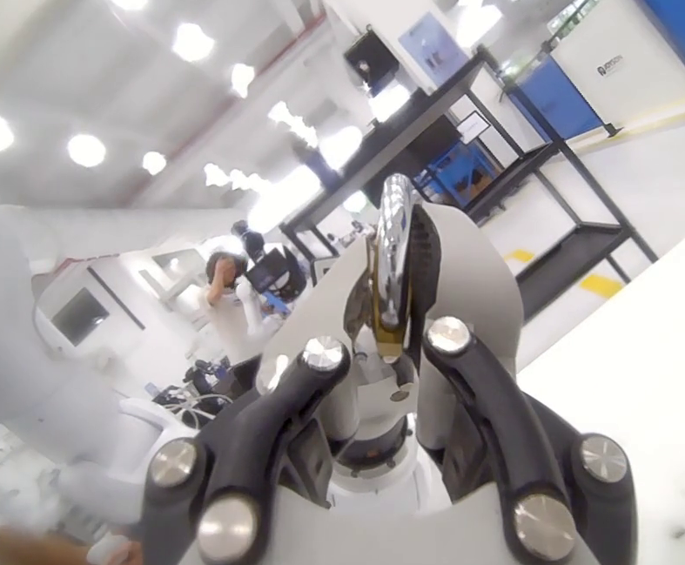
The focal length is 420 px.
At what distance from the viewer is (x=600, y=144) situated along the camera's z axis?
139.95 inches

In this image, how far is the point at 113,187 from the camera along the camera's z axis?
13.606ft

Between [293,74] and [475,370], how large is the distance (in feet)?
15.90

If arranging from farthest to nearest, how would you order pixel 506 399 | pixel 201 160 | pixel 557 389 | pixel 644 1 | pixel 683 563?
pixel 201 160
pixel 644 1
pixel 557 389
pixel 683 563
pixel 506 399

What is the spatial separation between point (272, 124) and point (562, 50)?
3.14m

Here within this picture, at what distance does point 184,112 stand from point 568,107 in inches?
142.32

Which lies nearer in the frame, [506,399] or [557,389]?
[506,399]

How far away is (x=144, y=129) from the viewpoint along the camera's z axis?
3.79 meters

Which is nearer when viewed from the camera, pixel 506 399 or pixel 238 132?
pixel 506 399

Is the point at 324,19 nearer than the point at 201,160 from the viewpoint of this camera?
Yes

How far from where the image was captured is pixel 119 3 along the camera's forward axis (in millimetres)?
2547

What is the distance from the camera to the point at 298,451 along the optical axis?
90 mm

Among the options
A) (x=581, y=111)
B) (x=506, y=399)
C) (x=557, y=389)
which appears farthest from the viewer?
(x=581, y=111)

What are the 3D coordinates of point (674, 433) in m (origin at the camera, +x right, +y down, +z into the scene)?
(0.278, 0.129, 0.318)

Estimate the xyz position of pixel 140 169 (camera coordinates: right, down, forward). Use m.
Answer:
(-1.919, -1.082, 4.185)

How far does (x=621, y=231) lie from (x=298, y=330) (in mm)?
1237

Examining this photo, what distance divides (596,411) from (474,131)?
325.9 cm

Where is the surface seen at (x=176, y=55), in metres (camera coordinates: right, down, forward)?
(-1.304, -1.774, 3.298)

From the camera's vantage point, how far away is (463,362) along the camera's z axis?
0.09 metres

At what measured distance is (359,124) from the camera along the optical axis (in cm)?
497.4

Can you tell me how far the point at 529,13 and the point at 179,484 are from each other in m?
5.76

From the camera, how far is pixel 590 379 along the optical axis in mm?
457

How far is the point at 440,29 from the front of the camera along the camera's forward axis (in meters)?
2.58
